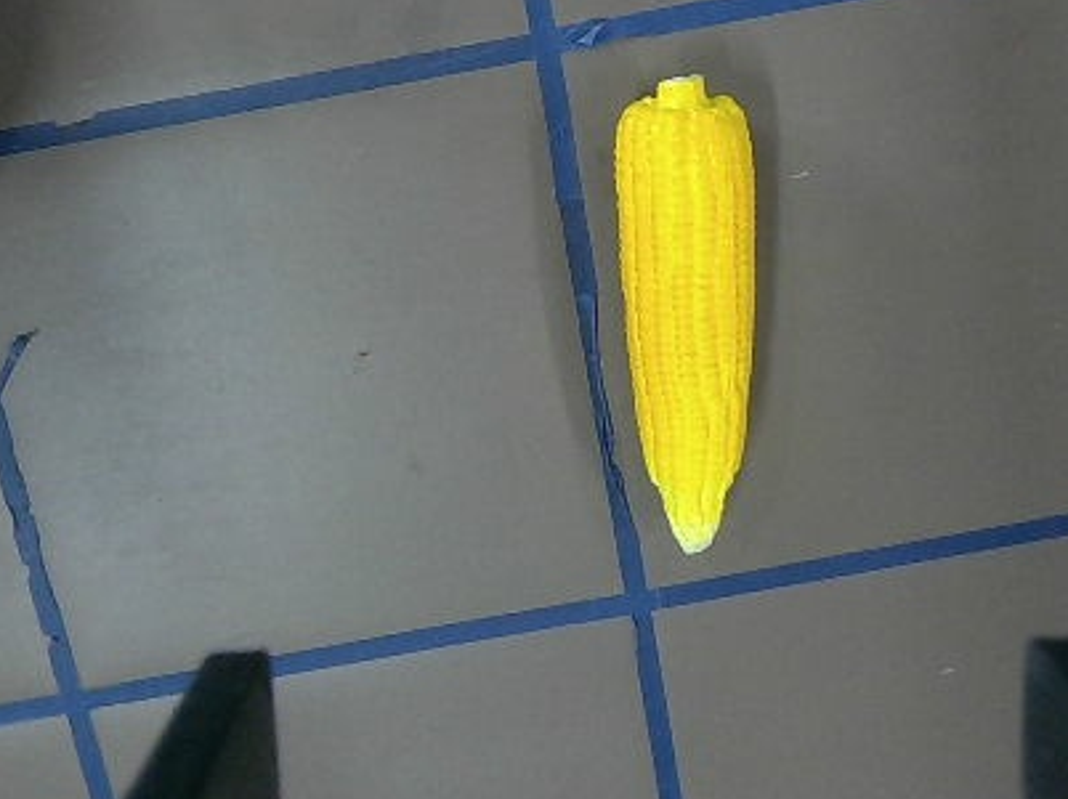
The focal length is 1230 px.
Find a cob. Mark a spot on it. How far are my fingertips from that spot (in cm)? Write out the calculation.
Where the fingertips would meet: pixel (641, 673), depth ≈ 16.0 cm
Cob: pixel (684, 139), depth ≈ 44.2 cm
Ahead = object depth − fingertip depth = 44.2 − 16.0 = 28.2 cm
Right of the fingertips ≈ 3.7 cm
Down from the fingertips ≈ -9.0 cm
Distance = √(ahead² + right² + down²) = √(28.2² + 3.7² + (-9.0)²) = 29.8 cm
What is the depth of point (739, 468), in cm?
51.5
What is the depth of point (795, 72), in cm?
48.0
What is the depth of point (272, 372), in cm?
49.8
